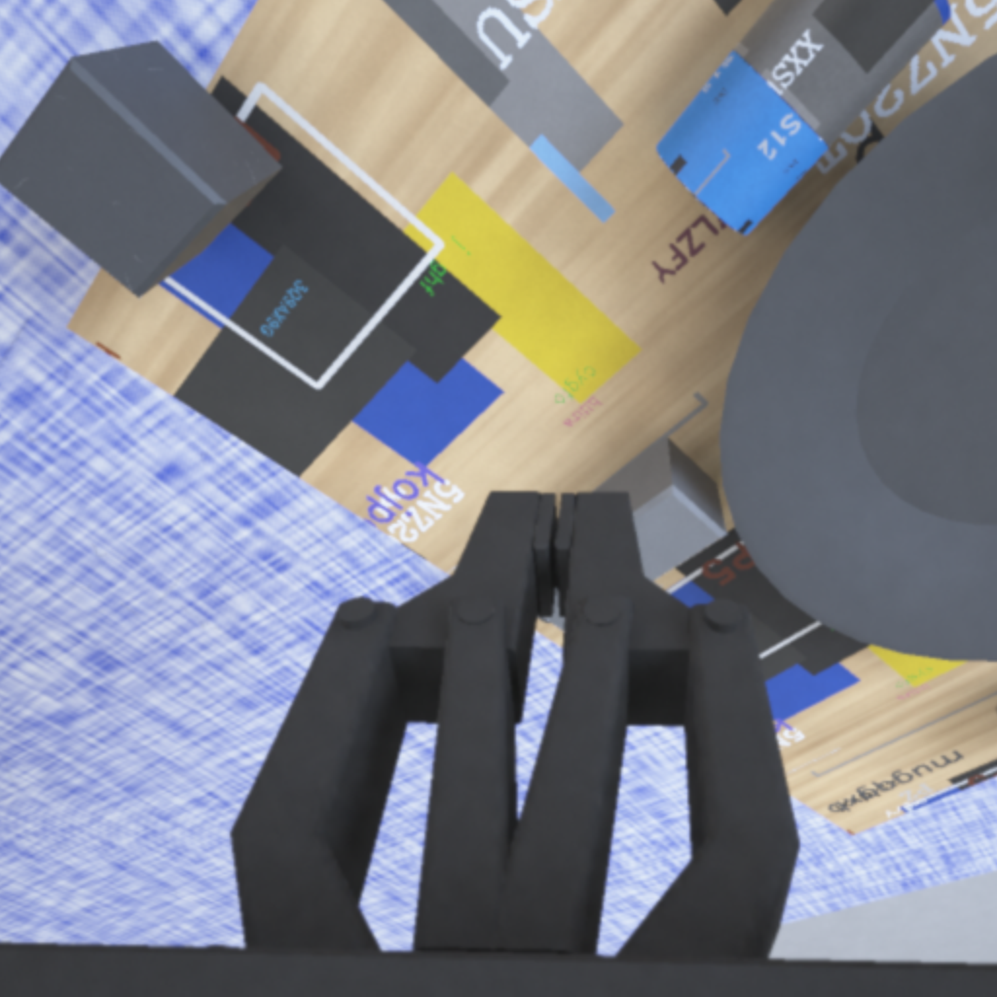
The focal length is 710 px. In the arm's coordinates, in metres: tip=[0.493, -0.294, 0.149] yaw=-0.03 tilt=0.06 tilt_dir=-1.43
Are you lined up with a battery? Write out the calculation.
Battery: at (803, 76)
Going straight down, the gripper lands at: (577, 334)
Offset right in the picture ≈ 0.042 m
Offset up in the picture ≈ 0.060 m
Picture right, in the arm's axes = (cos(yaw), sin(yaw)) = (cos(-0.03), sin(-0.03)) = (1.000, -0.030)
Picture up, in the arm's axes = (-sin(yaw), cos(yaw)) = (0.030, 1.000)
Move = offset right × picture right + offset up × picture up = 0.042 × (1.000, -0.030) + 0.060 × (0.030, 1.000) = (0.044, 0.059) m
New position = tip + move = (0.493, -0.294) + (0.044, 0.059) = (0.537, -0.235) m
Length of the move = √(0.044² + 0.059²) = 0.074 m
Lined up (within 0.02 m)? 0.074 ≥ 0.02, so no
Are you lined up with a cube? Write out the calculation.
Cube: at (133, 162)
Going straight down, the gripper lands at: (577, 334)
Offset right in the picture ≈ -0.078 m
Offset up in the picture ≈ 0.049 m
Picture right, in the arm's axes = (cos(yaw), sin(yaw)) = (cos(-0.03), sin(-0.03)) = (1.000, -0.030)
Picture up, in the arm's axes = (-sin(yaw), cos(yaw)) = (0.030, 1.000)
Move = offset right × picture right + offset up × picture up = -0.078 × (1.000, -0.030) + 0.049 × (0.030, 1.000) = (-0.077, 0.051) m
New position = tip + move = (0.493, -0.294) + (-0.077, 0.051) = (0.416, -0.243) m
Length of the move = √((-0.077)² + 0.051²) = 0.092 m
Lined up (within 0.02 m)? 0.092 ≥ 0.02, so no
